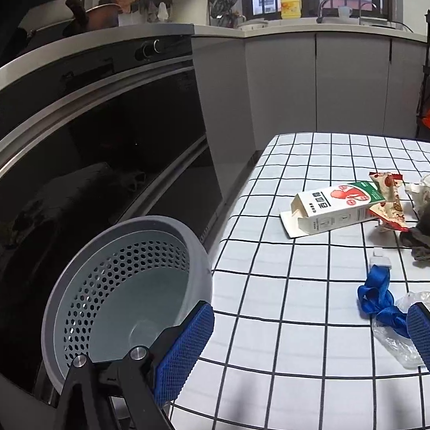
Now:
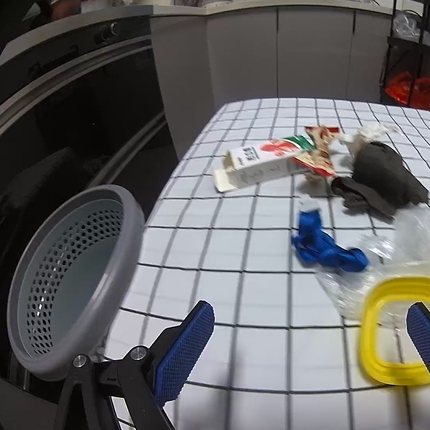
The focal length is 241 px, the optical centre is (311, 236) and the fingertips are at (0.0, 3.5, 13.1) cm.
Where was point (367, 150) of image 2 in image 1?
out of view
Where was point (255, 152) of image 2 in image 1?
[326, 198]
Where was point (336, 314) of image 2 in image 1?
[400, 367]
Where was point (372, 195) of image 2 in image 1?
out of view
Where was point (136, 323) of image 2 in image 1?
[217, 374]
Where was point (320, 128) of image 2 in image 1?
[384, 174]
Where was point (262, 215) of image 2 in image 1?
[337, 266]
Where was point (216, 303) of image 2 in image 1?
[296, 355]
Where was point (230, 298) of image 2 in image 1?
[312, 351]
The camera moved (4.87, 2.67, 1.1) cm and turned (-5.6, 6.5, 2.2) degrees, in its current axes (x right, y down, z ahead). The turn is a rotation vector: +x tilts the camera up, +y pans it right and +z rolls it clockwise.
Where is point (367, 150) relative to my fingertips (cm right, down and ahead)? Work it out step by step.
Same point in image 1: out of view, so can't triangulate
Depth ~ 23.6 cm
Right of the camera ~ 5.9 cm
Down from the camera ~ -9.0 cm
From the fingertips = (right, down, depth) - fingertips = (5.9, -9.0, 23.6) - (0.0, 3.5, 13.1) = (5.9, -12.5, 10.5) cm
Between the fingers? no
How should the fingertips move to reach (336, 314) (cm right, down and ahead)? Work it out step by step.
Same point in image 1: (400, 367)
Lens distortion: too large to triangulate
Depth ~ 17.0 cm
Right of the camera ~ 1.8 cm
Down from the camera ~ 5.8 cm
From the fingertips = (right, down, depth) - fingertips = (1.8, 5.8, 17.0) - (0.0, 3.5, 13.1) = (1.8, 2.3, 3.9) cm
Between the fingers? no
